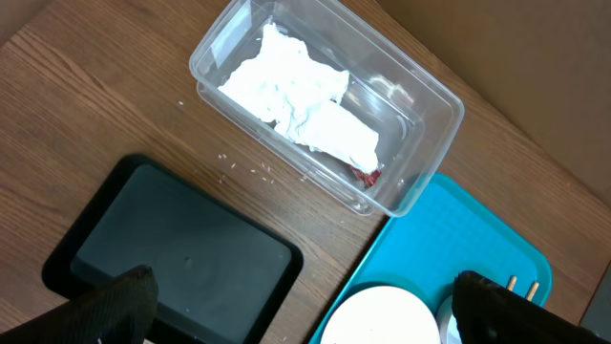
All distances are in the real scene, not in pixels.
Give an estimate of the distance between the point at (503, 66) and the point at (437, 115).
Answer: Approximately 5 inches.
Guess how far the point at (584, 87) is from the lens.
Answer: Approximately 16 inches.
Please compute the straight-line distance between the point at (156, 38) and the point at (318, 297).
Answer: Approximately 17 inches.
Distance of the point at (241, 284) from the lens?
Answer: Approximately 17 inches.
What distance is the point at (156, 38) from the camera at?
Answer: Approximately 17 inches.
